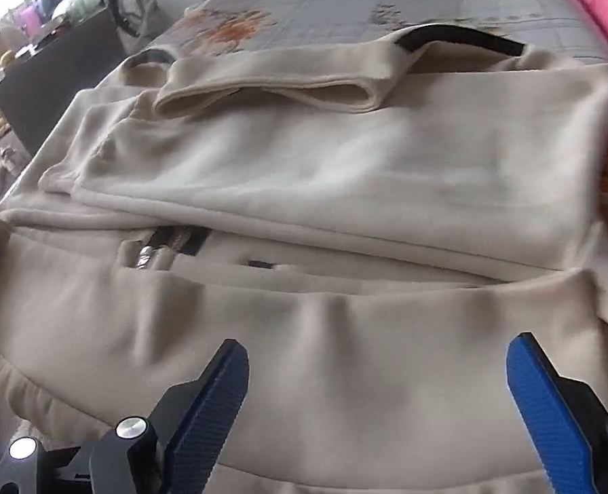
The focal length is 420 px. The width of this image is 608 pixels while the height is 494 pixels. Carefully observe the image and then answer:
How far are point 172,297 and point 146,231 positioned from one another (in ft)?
0.222

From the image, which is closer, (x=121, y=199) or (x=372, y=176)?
(x=372, y=176)

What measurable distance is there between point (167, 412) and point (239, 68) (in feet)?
0.925

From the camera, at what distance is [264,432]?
0.527 ft

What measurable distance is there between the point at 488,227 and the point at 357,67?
6.67 inches

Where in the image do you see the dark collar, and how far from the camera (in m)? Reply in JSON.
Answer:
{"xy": [458, 41], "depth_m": 0.282}

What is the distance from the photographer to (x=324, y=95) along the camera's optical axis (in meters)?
0.284

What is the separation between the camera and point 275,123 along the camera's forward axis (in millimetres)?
291

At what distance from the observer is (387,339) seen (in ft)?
0.571

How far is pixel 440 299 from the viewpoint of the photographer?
6.99 inches

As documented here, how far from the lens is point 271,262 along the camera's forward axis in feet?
0.715

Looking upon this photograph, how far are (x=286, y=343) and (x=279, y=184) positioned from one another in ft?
0.298

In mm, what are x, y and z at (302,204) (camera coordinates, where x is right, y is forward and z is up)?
(-1, 208, 21)

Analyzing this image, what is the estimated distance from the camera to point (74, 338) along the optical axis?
0.214 m

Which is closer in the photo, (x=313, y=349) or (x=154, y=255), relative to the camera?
(x=313, y=349)

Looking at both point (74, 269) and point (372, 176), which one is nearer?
point (372, 176)

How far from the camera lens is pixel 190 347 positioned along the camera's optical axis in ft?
0.636

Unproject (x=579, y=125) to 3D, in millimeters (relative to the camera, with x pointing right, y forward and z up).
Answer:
(162, 203, 74)
